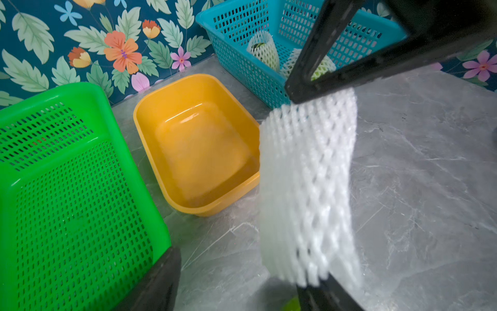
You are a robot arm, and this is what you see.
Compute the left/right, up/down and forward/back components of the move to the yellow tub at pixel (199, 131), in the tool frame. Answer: Left 0.082 m / down 0.028 m / forward 0.273 m
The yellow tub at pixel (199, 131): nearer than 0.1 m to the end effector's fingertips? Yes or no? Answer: No
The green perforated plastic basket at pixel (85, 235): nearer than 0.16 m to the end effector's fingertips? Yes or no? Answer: No
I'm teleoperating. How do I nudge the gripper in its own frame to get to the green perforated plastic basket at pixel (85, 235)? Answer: Left 0.232 m / down 0.129 m / forward 0.119 m
